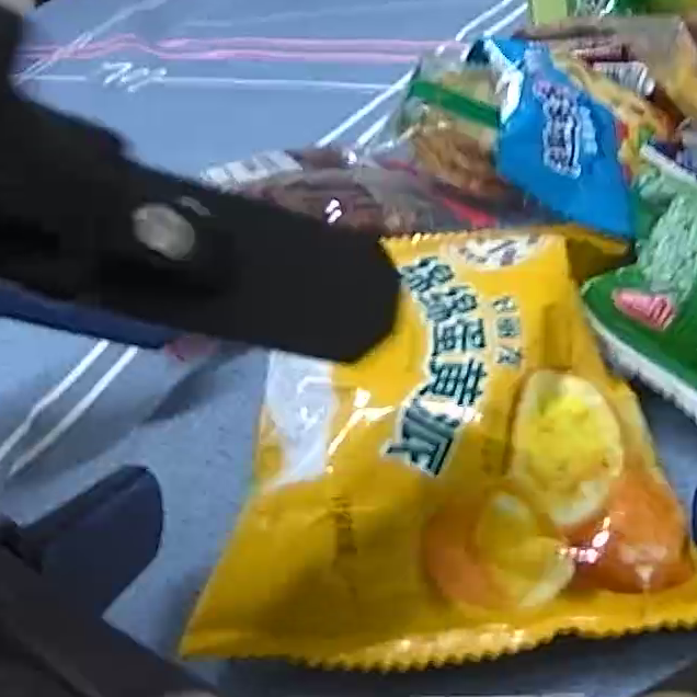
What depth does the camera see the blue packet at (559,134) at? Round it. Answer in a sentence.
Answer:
The blue packet at (559,134) appears at a camera distance of 20 cm.
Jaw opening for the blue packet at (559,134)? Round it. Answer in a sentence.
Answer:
Edge to edge, the blue packet at (559,134) spans 3 cm.
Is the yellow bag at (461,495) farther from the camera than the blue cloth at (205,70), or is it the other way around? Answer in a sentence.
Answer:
Comparing the yellow bag at (461,495) with the blue cloth at (205,70), the object at greater depth is the blue cloth.
